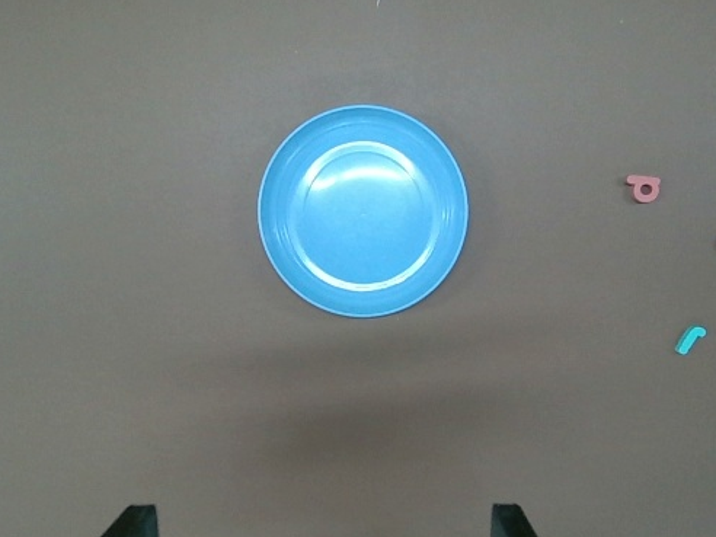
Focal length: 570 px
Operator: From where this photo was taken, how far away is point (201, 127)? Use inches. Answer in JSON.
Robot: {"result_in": 21.7}
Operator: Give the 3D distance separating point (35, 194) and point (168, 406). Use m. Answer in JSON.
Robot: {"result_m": 0.248}
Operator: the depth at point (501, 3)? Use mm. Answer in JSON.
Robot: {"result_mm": 539}
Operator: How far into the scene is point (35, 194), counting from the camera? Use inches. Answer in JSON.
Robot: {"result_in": 22.0}
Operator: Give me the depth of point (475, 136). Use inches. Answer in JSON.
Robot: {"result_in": 21.6}
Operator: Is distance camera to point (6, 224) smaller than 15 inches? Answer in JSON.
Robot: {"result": false}
